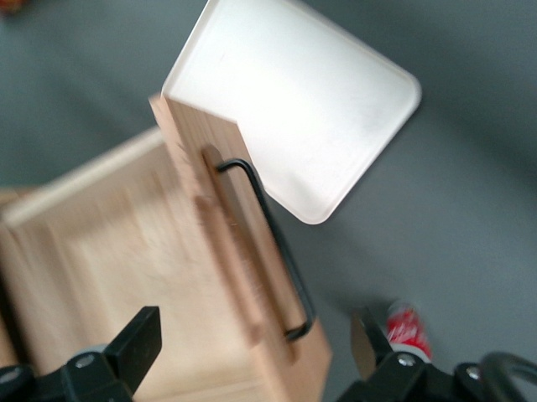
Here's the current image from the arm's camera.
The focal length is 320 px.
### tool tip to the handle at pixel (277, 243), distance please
About 12.8 cm.

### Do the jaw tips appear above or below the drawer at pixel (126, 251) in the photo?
Below.

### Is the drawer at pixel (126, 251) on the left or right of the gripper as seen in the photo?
Left.

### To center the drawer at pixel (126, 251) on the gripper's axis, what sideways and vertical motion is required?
Left 15.7 cm and down 3.1 cm.

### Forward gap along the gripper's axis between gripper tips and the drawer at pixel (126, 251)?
About 20.7 cm.

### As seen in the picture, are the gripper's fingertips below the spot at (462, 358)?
No.

